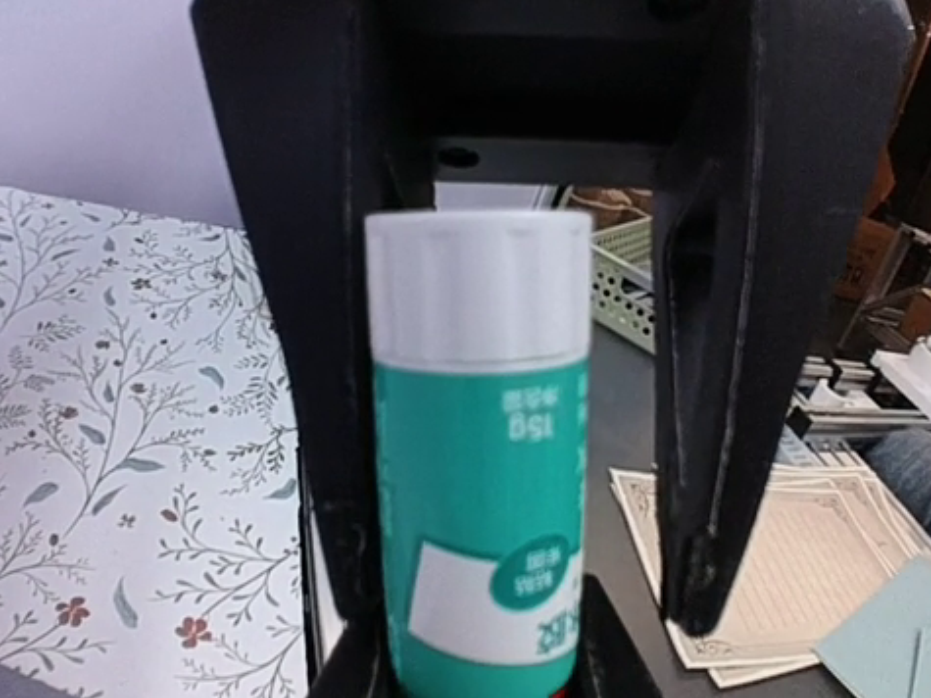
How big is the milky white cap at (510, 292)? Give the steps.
True size ≈ 2.1 cm
Opposite edges: (369, 292), (588, 292)
Size in pixels = 588 - 369 = 219 px
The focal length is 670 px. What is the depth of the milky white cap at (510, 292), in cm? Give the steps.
Distance = focal length · true size / size in pixels = 670 · 2.1 / 219 = 6.4 cm
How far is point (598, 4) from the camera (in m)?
0.08
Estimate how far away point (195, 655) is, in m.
0.27
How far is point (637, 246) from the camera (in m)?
0.86
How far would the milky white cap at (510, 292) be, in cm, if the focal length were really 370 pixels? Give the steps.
Distance = focal length · true size / size in pixels = 370 · 2.1 / 219 = 3.5 cm
